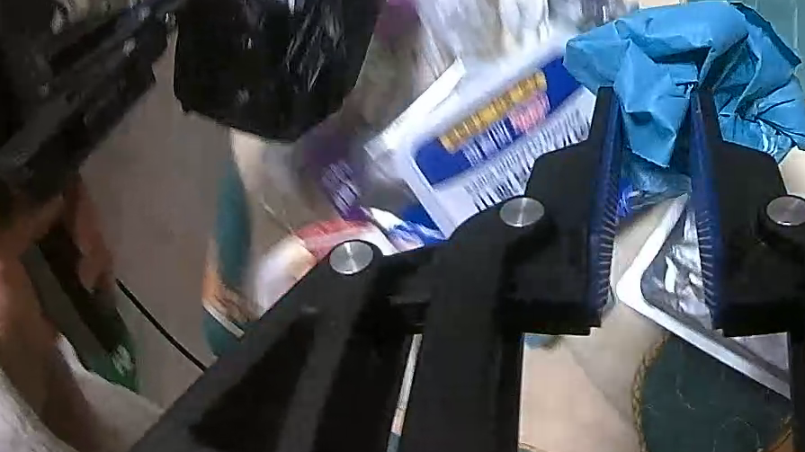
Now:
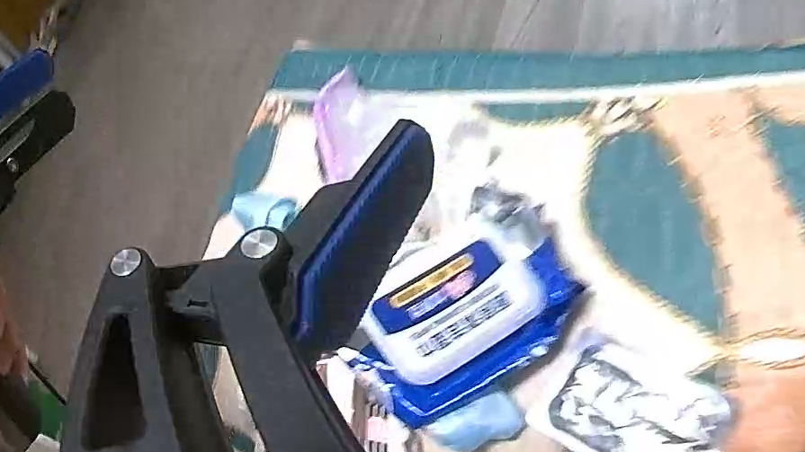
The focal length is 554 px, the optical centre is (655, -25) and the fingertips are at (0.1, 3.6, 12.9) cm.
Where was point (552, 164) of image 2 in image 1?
out of view
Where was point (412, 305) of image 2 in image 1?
[467, 146]
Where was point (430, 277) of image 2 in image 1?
[491, 107]
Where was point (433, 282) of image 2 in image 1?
[495, 113]
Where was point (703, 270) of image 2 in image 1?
out of view
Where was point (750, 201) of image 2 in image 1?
out of view
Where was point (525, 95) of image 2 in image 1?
out of view
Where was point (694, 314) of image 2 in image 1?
out of view
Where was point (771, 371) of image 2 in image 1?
out of view
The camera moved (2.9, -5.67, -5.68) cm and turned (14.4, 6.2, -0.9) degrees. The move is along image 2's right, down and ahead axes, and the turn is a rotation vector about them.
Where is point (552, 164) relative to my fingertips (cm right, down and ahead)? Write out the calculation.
Match in image 1: out of view, so can't triangulate
Estimated depth ≈ 33.7 cm
Right of the camera ≈ -6.6 cm
Down from the camera ≈ 12.1 cm
From the fingertips = (right, down, depth) - fingertips = (-6.6, 12.1, 33.7) - (0.1, 3.6, 12.9) = (-6.7, 8.5, 20.8) cm
Between the fingers? no
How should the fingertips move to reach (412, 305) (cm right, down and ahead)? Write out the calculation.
Match in image 1: (467, 146)
Lens distortion: too large to triangulate
Estimated depth ≈ 23.1 cm
Right of the camera ≈ -12.6 cm
Down from the camera ≈ 17.2 cm
From the fingertips = (right, down, depth) - fingertips = (-12.6, 17.2, 23.1) - (0.1, 3.6, 12.9) = (-12.7, 13.6, 10.2) cm
Between the fingers? no
